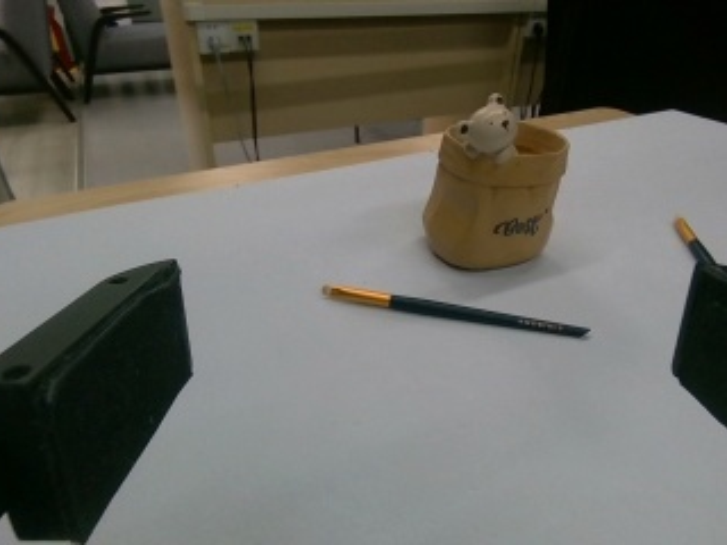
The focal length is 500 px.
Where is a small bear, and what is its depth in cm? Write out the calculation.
Position in the image: (487, 130)
Opposite edges: (464, 149), (514, 118)
Size in the image = √((514 − 464)² + (149 − 118)²) = 59 px
Actual size ≈ 3.1 cm
Distance = focal length × actual size ÷ size in the image = 500 × 3.1 ÷ 59 = 26.3 cm
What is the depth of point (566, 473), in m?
0.197
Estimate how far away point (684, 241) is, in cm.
36.0
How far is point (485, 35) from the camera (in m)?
1.777
